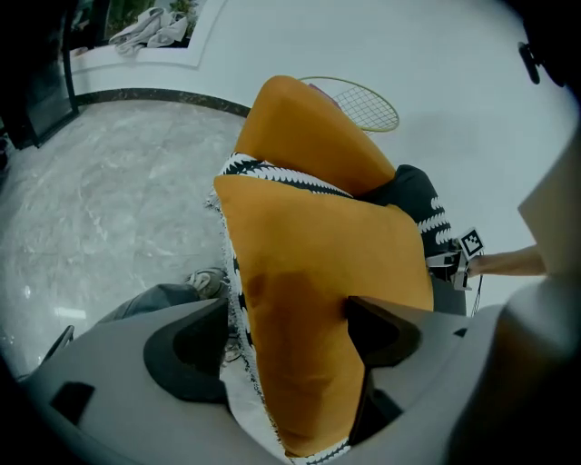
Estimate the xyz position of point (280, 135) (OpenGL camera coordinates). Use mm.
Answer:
(-22, 193, -244)

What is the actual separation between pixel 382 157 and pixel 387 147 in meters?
0.283

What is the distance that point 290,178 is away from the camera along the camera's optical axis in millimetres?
313

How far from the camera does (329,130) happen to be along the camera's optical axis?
246 mm

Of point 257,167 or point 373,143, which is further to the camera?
point 373,143

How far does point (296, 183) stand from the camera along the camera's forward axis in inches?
12.55

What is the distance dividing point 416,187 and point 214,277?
0.850 metres

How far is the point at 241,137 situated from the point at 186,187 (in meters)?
0.437

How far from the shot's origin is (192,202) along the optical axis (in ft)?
1.650

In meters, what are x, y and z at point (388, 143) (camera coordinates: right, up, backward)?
(0.491, 0.443, -0.532)

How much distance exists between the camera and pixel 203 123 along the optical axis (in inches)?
27.29

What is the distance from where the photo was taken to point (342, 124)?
24.9 cm

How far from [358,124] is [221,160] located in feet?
2.516

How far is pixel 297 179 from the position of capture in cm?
32.7

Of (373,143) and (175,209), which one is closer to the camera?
(373,143)

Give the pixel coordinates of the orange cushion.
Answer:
[318,290]

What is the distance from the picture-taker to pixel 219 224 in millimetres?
536
